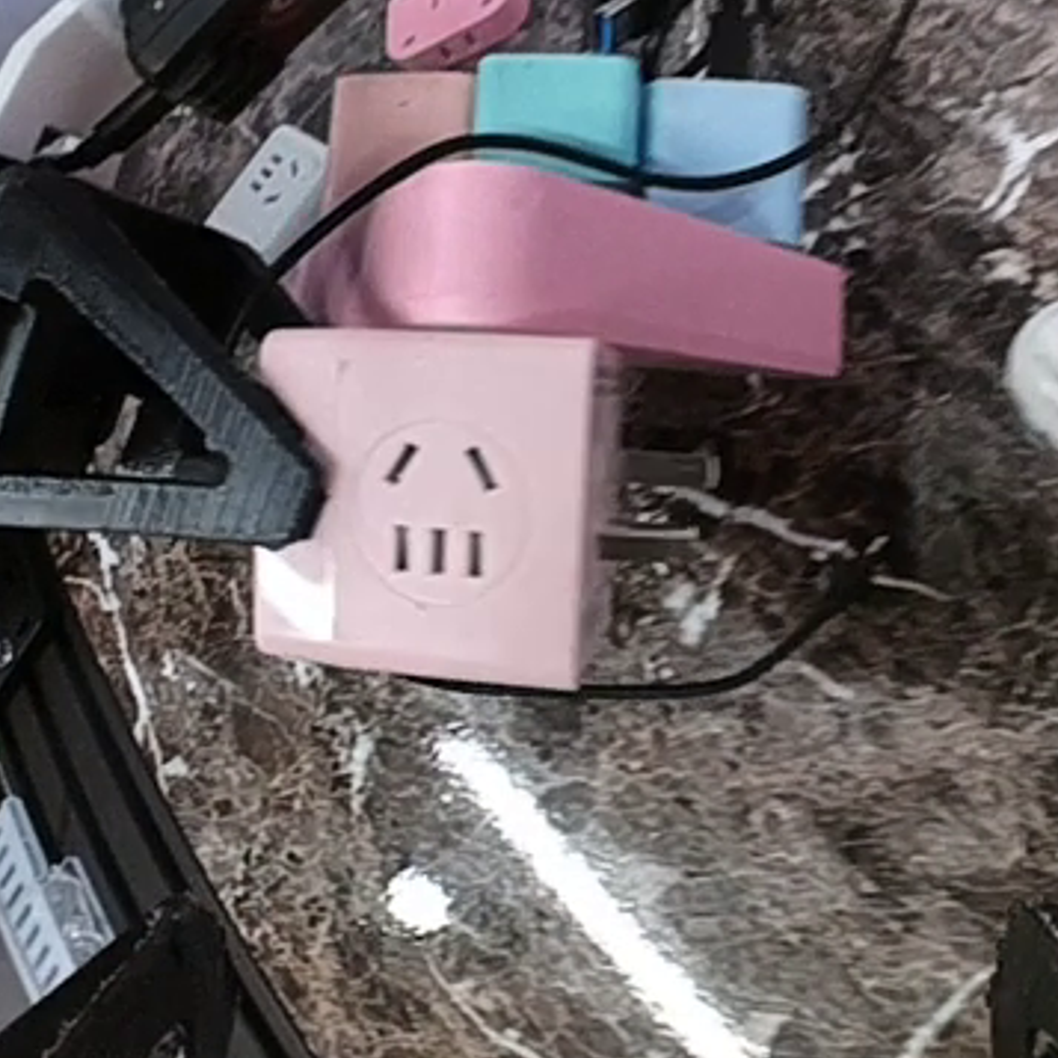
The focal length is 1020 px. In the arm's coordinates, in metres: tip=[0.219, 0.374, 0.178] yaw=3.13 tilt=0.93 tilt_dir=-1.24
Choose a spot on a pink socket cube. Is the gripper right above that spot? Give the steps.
Pink socket cube: pixel (472, 4)
Spot straight below the gripper: (891, 900)
Offset right in the picture ≈ -0.131 m
Offset up in the picture ≈ 0.347 m
Picture right, in the arm's axes = (cos(yaw), sin(yaw)) = (cos(3.13), sin(3.13)) = (-1.000, 0.012)
Picture up, in the arm's axes = (-sin(yaw), cos(yaw)) = (-0.012, -1.000)
Move = offset right × picture right + offset up × picture up = -0.131 × (-1.000, 0.012) + 0.347 × (-0.012, -1.000) = (0.127, -0.349) m
New position = tip + move = (0.219, 0.374) + (0.127, -0.349) = (0.346, 0.025) m
Length of the move = √(0.127² + (-0.349)²) = 0.371 m
Lined up (within 0.02 m)? 0.371 ≥ 0.02, so no
